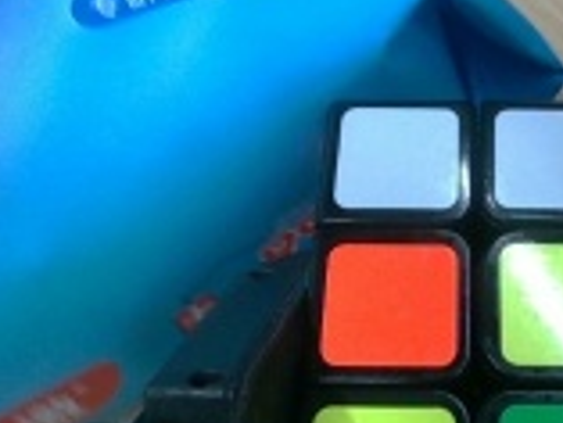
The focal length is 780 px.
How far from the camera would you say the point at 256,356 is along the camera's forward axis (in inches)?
2.81

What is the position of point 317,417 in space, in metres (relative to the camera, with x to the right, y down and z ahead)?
(0.004, 0.021, 0.078)

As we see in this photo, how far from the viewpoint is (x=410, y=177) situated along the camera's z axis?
0.087 m

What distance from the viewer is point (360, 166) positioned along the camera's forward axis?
0.292 ft

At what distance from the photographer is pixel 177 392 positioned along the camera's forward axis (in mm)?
67

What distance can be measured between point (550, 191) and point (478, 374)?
0.022 m

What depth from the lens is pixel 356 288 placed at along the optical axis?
0.084 m

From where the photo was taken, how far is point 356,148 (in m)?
0.090

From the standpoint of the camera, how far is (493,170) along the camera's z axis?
0.280 ft

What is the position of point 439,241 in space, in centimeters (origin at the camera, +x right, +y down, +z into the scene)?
(1.7, 0.3, 8.3)

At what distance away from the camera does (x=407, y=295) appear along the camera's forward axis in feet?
0.267

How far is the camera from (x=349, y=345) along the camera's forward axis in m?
0.081

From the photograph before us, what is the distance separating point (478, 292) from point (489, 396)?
0.011 metres

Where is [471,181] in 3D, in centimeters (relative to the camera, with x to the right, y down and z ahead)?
(2.1, -0.4, 8.5)
